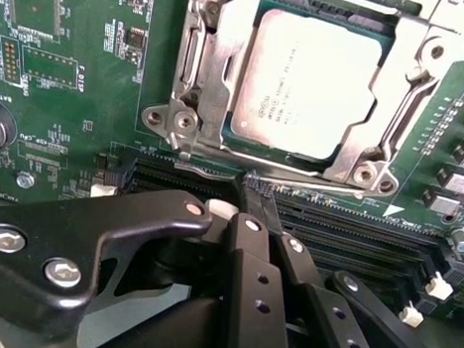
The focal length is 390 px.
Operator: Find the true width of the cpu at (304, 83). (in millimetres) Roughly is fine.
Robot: 43
